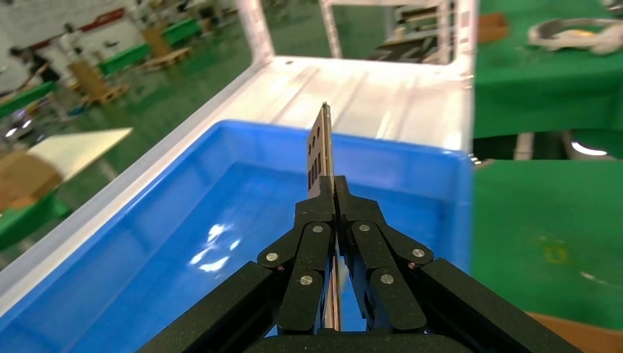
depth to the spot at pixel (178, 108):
3.32 m
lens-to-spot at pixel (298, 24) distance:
4.38 m
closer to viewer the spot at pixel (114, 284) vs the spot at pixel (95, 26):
the spot at pixel (114, 284)
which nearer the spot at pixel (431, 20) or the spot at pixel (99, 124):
the spot at pixel (431, 20)
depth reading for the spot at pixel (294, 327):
0.08 m
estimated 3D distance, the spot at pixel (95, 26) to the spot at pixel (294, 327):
5.08 m
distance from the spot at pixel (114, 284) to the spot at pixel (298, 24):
4.63 m
